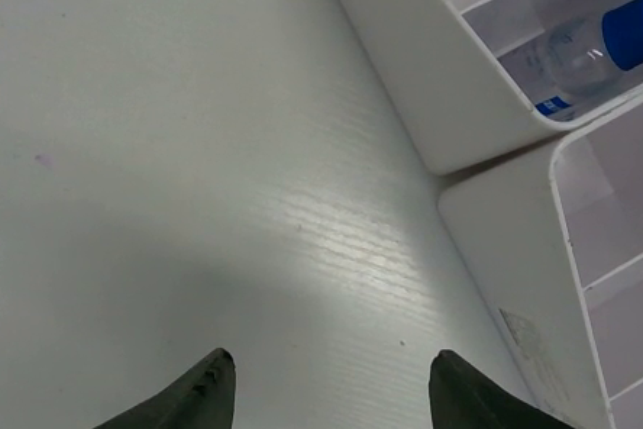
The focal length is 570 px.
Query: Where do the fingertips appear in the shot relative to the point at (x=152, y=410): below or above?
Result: The fingertips appear above the point at (x=152, y=410) in the shot.
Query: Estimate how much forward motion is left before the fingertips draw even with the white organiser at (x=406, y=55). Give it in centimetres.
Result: 14 centimetres more.
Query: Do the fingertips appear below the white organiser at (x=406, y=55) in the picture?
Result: Yes.
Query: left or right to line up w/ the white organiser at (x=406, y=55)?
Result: Pretty sure it's right.
